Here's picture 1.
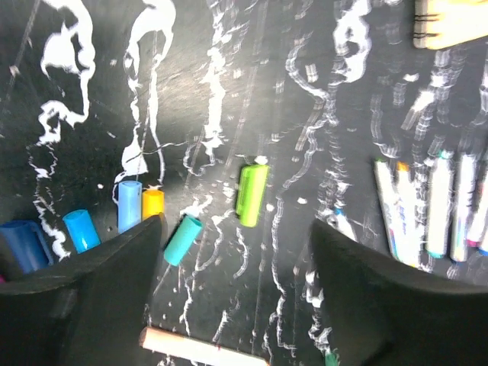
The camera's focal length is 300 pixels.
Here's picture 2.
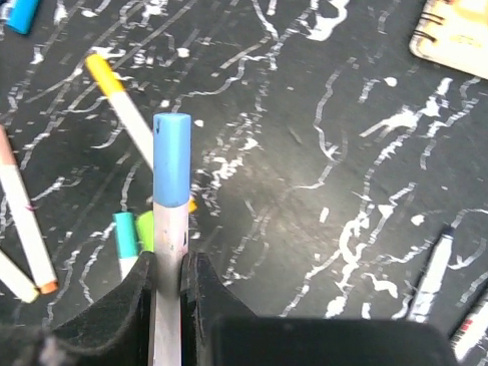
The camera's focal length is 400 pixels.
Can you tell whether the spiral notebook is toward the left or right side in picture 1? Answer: Right
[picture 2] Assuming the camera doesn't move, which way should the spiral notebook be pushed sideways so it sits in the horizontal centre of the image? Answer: Left
